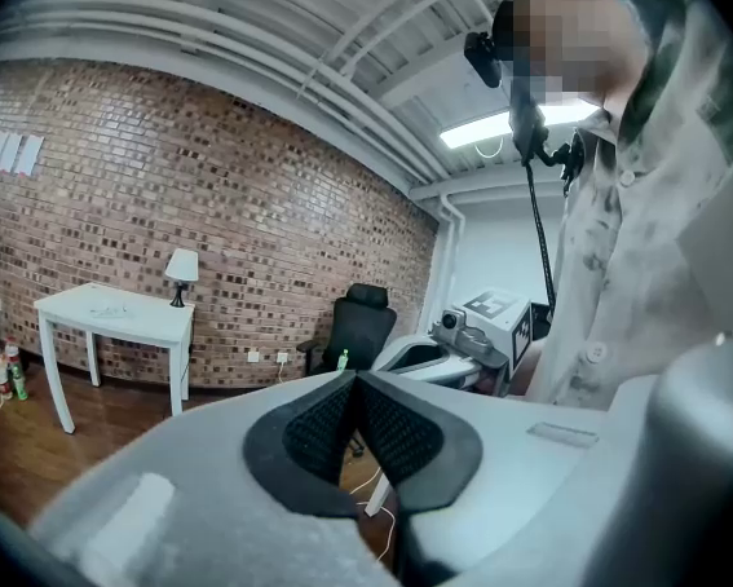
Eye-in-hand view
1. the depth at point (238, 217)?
114.7 cm or so.
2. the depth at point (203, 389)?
115.9 cm or so.
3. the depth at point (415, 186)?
224.6 cm or so.
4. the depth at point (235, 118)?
91.8 cm or so.
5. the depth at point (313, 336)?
175.4 cm or so.
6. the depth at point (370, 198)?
189.6 cm or so.
